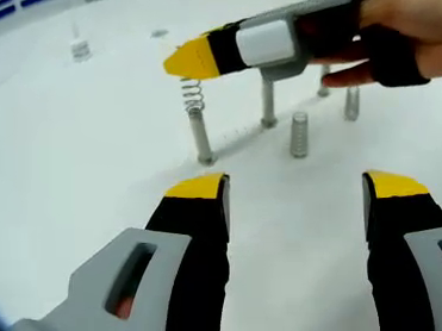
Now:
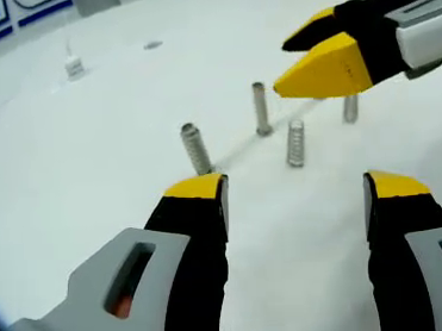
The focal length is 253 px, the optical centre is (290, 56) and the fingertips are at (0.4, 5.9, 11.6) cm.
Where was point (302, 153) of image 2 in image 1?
[305, 146]
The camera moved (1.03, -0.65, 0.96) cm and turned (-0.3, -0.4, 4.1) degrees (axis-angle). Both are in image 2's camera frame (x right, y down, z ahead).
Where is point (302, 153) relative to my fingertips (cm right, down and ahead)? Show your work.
In image 1: (305, 146)
Lens distortion: small
Without the rotation = (305, 146) rotated by (0.3, 0.4, -4.1) degrees = (313, 143)
Shift in x = 313 - 302 = 11 px
Pixels from centre = 313 - 290 = 23 px
Depth = (focal length * move right - pixels from centre * move ahead) / shift = (253 * 1.03 - 23 * 0.96) / 11 = (260.59 - 22.08) / 11 = 238.51 / 11 = 21.7 cm
Right of the camera ≈ 1.1 cm
Down from the camera ≈ 8.8 cm
From the fingertips = (right, down, depth) - fingertips = (1.1, 8.8, 21.7) - (0.4, 5.9, 11.6) = (0.7, 2.9, 10.1) cm
Would the fingertips close on that exact spot? no
